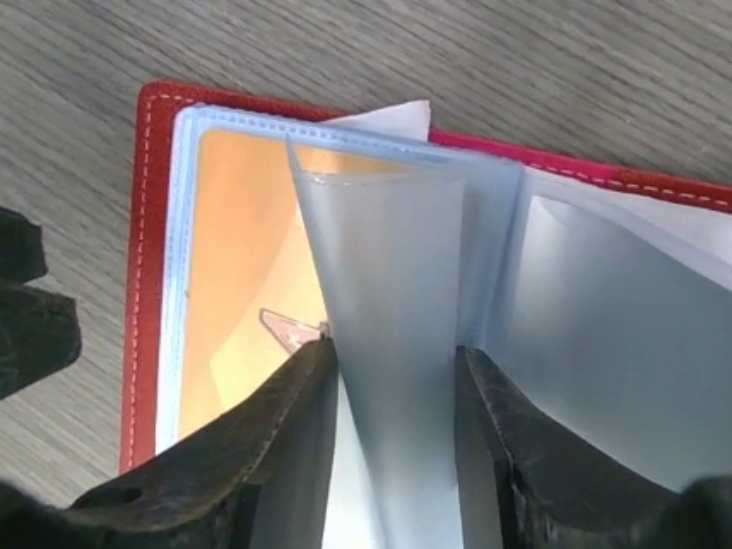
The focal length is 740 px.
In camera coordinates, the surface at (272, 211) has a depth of 159 millimetres.
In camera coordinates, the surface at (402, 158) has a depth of 145 millimetres.
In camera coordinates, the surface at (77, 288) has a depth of 187 millimetres.
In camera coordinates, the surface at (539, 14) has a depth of 136 millimetres.
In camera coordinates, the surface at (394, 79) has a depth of 148 millimetres.
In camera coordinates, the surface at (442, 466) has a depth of 150 millimetres.
